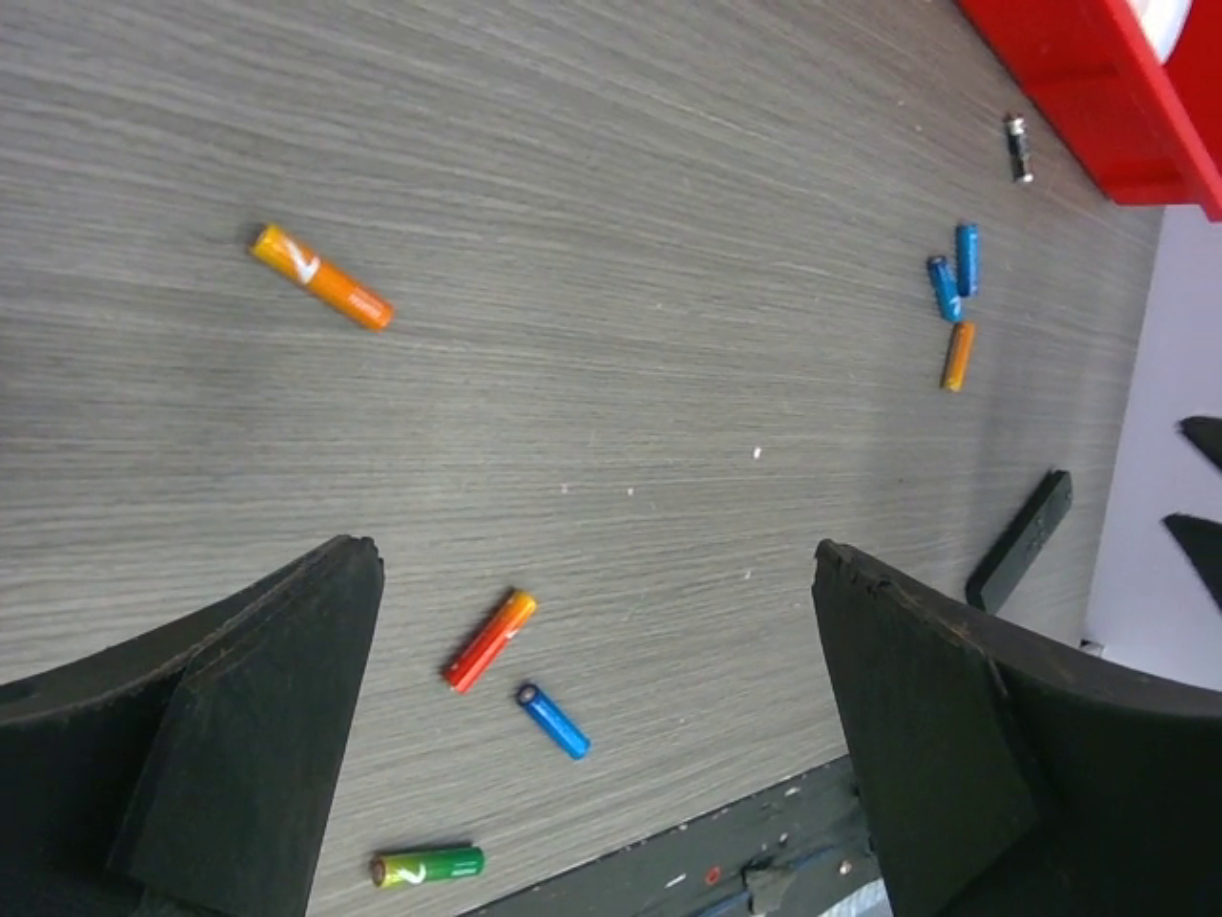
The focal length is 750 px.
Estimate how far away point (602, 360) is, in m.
0.296
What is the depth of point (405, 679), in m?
0.265
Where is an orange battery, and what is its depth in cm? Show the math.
Position in the image: (277, 249)
Edges: (258, 235), (388, 322)
Size in pixels = sqrt((388 - 258)^2 + (322 - 235)^2) = 156 px
Real size: about 4.3 cm
Depth = focal length * real size / size in pixels = 750 * 4.3 / 156 = 20.7 cm
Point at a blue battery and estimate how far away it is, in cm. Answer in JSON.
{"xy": [541, 707], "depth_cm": 29.6}
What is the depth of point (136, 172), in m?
0.192
